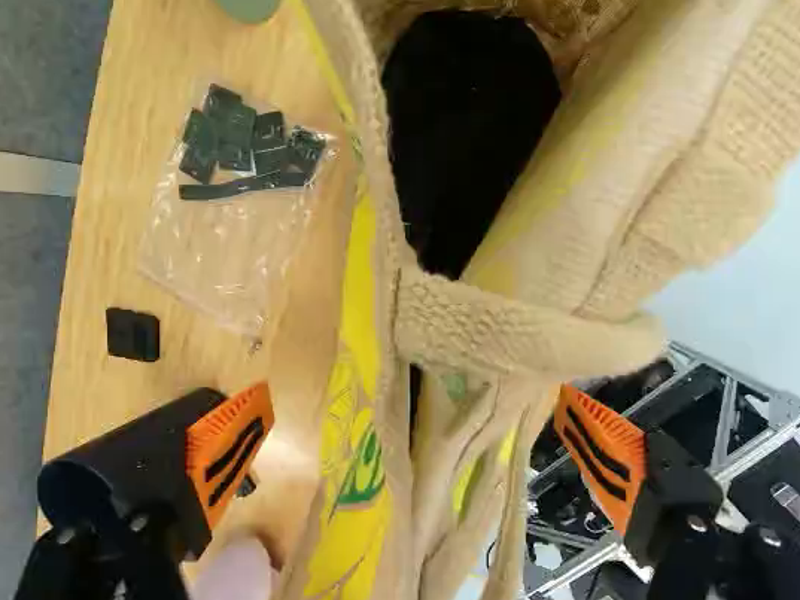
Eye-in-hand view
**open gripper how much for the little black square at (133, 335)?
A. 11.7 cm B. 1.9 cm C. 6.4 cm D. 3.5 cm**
C. 6.4 cm

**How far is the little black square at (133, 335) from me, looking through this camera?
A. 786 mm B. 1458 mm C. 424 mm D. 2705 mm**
C. 424 mm

